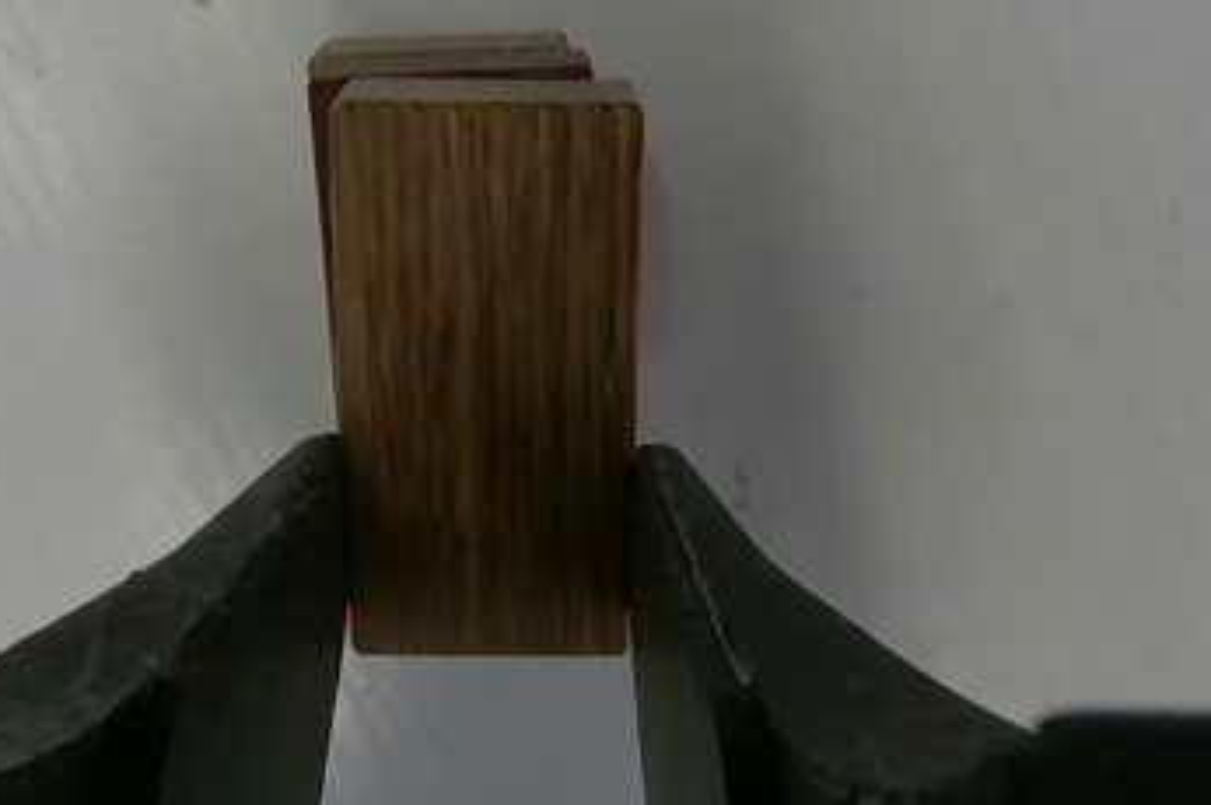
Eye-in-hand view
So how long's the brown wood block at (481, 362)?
About 69 mm.
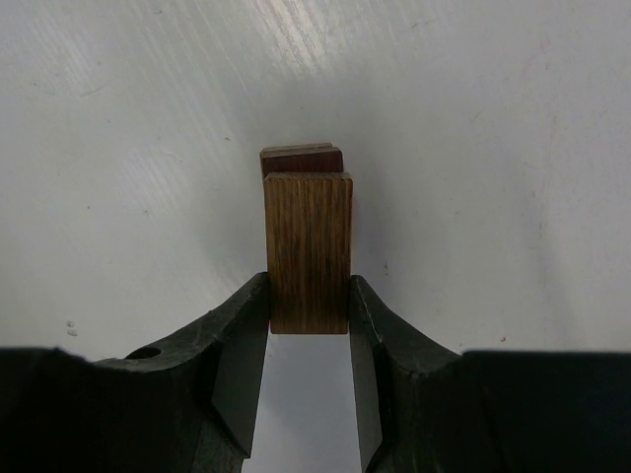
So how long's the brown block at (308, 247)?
About 58 mm.
